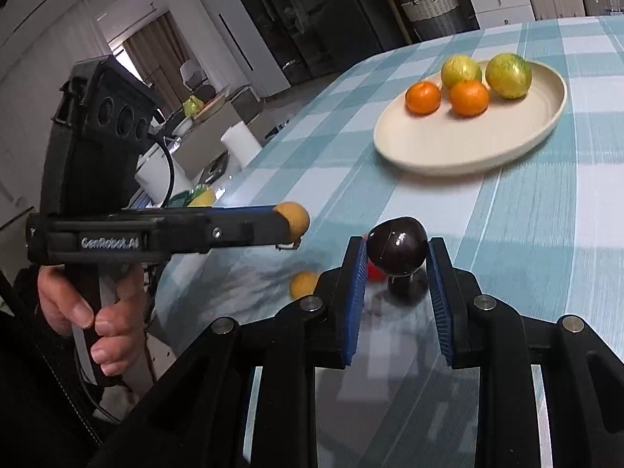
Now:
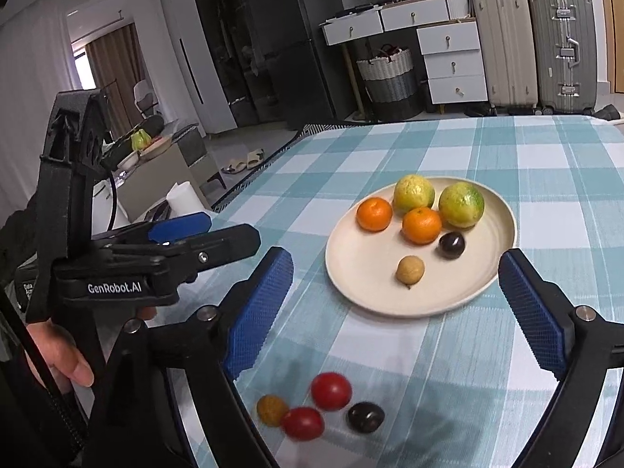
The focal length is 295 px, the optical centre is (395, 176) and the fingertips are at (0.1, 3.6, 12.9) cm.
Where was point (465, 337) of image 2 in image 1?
[523, 192]
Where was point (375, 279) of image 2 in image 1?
[424, 146]
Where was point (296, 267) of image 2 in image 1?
[347, 158]
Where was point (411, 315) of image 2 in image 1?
[463, 170]
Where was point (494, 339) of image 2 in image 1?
[555, 191]
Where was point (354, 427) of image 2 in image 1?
[400, 299]
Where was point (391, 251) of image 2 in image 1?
[441, 125]
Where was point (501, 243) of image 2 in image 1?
[553, 106]
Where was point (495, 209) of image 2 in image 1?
[543, 79]
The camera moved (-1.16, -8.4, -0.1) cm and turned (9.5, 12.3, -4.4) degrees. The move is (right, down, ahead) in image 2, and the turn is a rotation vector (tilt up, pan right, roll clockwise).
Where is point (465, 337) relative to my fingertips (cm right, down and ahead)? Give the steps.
Same point in image 1: (523, 192)
Lens distortion: too large to triangulate
Estimated depth ≈ 21.8 cm
Right of the camera ≈ 5.8 cm
Down from the camera ≈ 13.6 cm
From the fingertips = (right, down, depth) − fingertips = (5.8, 13.6, 21.8) − (0.1, 3.6, 12.9) = (5.7, 10.0, 8.9) cm
Between the fingers? no
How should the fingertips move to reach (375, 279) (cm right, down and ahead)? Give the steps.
Same point in image 1: (424, 146)
Lens distortion: small
Without the rotation = (424, 146) rotated by (-9.5, -12.3, 4.4) degrees = (361, 195)
Parallax in y = 195 − 279 = -84 px
Pixels from centre = 195 − 176 = 19 px
Depth = (focal length × move down − pixels from centre × move ahead) / parallax = (295 × (-8.4) − 19 × (-0.1)) / (-84) = (-2478 − (-1.9)) / (-84) = -2476.1 / (-84) = 29.5 cm
Right of the camera ≈ -2.2 cm
Down from the camera ≈ 10.8 cm
From the fingertips = (right, down, depth) − fingertips = (-2.2, 10.8, 29.5) − (0.1, 3.6, 12.9) = (-2.3, 7.2, 16.6) cm
Between the fingers? no
